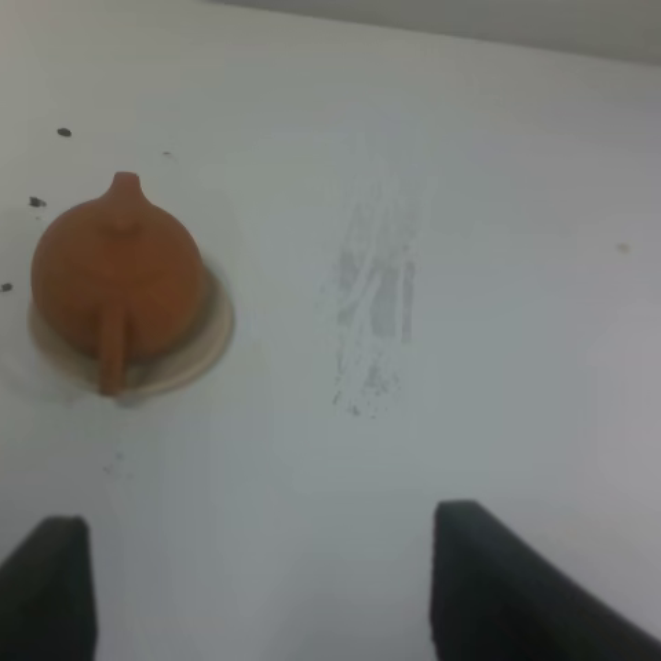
Prompt: Along the approach direction, how far is the teapot at (117, 273) past the fingertips?
Response: 11.0 inches.

Prompt: is the teapot at (117, 273) more right than the gripper fingers
Answer yes or no.
Response: No.

